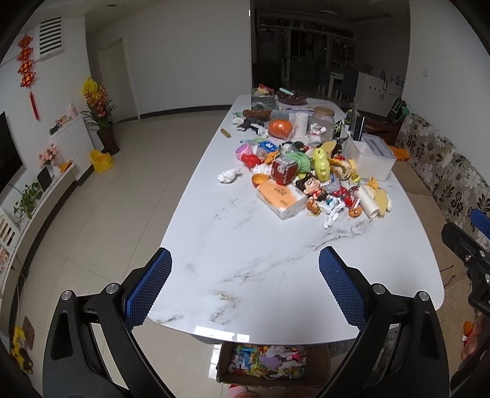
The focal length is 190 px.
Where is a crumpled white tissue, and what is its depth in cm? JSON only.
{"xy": [228, 175], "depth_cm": 56.6}
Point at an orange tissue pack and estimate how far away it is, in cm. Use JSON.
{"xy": [280, 197], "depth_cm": 47.5}
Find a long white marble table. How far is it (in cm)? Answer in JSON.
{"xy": [275, 275], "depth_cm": 36.7}
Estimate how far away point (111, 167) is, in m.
2.010
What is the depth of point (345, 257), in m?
0.385
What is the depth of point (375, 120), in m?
1.534
